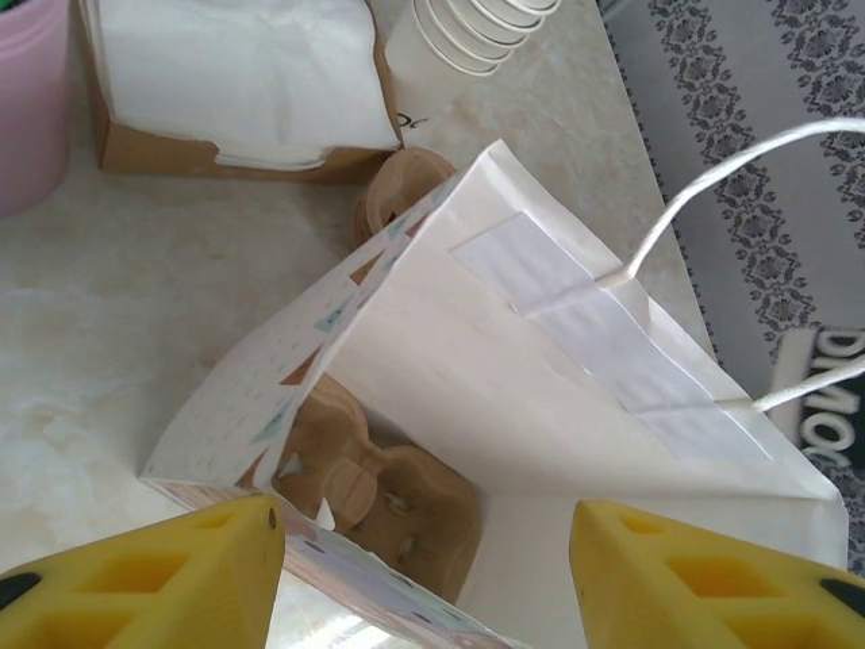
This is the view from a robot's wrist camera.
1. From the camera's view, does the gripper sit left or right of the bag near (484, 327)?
left
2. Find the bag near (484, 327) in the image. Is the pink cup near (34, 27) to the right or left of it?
left
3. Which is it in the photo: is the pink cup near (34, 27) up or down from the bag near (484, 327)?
up
